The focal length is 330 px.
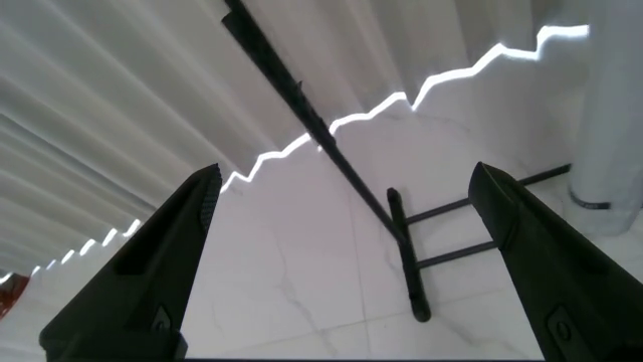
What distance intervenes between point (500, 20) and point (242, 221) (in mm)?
1214

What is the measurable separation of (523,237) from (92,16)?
124.8 centimetres

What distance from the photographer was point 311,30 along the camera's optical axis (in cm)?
109.3

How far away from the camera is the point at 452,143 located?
1.07 m

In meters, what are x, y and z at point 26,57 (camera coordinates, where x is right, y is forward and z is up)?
(-0.946, 1.054, 0.412)

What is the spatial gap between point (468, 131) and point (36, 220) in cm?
206.3

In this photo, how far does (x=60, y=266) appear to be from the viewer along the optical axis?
76.09 inches

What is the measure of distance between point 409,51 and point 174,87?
33.97 inches

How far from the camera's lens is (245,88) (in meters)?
1.23

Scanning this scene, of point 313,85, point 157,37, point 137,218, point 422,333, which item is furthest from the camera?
point 137,218

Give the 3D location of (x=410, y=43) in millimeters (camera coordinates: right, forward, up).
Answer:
(326, 1151, 498)

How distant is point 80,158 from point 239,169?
26.28 inches

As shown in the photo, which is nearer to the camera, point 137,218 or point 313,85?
point 313,85

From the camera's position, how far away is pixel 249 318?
109.8 cm

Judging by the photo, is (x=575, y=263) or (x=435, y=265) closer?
(x=575, y=263)

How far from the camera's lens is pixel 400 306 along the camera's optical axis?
869mm

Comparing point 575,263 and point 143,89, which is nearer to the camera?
point 575,263

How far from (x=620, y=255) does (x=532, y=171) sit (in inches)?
10.60

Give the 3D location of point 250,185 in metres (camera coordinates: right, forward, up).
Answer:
(-0.307, 1.490, -0.006)

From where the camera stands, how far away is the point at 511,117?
3.318 feet

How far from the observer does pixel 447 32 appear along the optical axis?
112.6cm

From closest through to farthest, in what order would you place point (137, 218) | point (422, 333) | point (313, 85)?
point (422, 333)
point (313, 85)
point (137, 218)

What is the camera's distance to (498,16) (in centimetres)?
108.7
